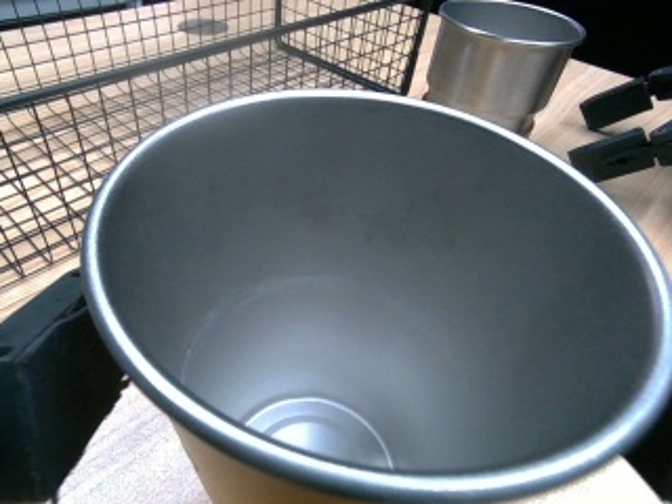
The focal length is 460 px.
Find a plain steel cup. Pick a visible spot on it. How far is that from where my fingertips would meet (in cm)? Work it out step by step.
Where the fingertips would meet: at (331, 278), depth ≈ 11.2 cm
Plain steel cup: at (507, 43), depth ≈ 22.6 cm
Forward = object depth - fingertip depth = 22.6 - 11.2 = 11.4 cm
Right of the fingertips ≈ 9.9 cm
Down from the fingertips ≈ -11.1 cm
Straight-line distance = √(forward² + right² + down²) = √(11.4² + 9.9² + (-11.1)²) = 18.7 cm
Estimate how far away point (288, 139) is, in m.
0.10
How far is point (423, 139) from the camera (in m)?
0.10
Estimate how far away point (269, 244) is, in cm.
11.6
